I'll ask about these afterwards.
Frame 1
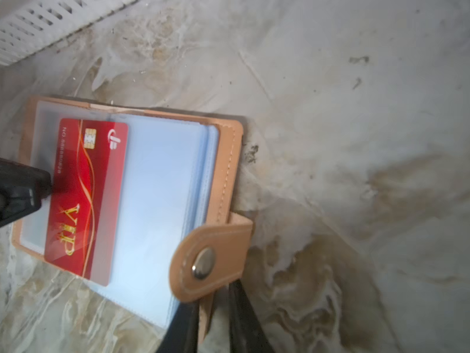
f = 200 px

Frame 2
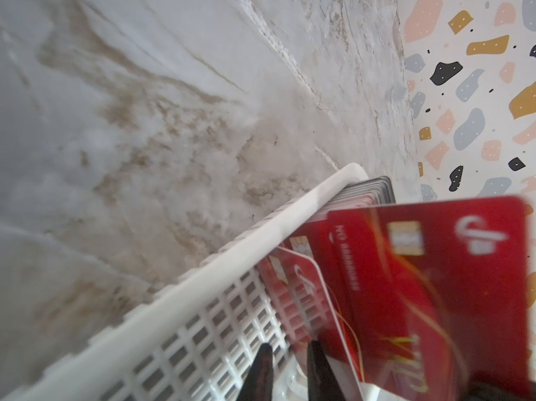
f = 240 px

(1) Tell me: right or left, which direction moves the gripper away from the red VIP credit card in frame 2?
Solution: left
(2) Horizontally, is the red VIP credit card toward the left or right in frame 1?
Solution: left
